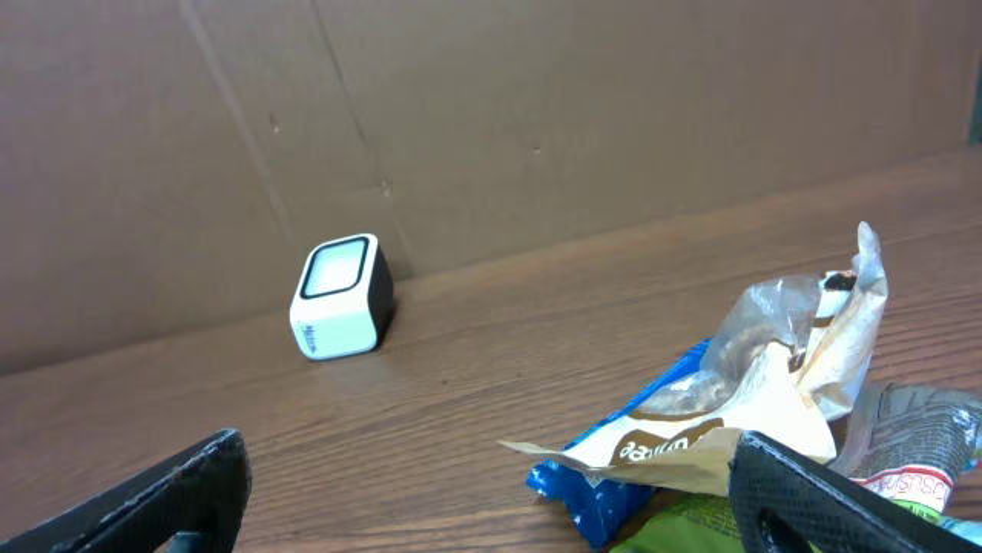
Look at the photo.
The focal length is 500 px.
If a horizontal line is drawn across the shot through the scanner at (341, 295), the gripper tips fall below it.
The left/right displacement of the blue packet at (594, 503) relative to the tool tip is 5.3 cm right.
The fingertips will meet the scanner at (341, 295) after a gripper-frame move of 15.2 cm left, 16.2 cm down and 38.4 cm forward.
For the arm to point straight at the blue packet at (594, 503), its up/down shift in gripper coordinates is 13.6 cm down.
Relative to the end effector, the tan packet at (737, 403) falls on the right.
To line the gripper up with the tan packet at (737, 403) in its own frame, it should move 10.1 cm right and 6.0 cm down.
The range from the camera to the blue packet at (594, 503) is 24.8 cm.
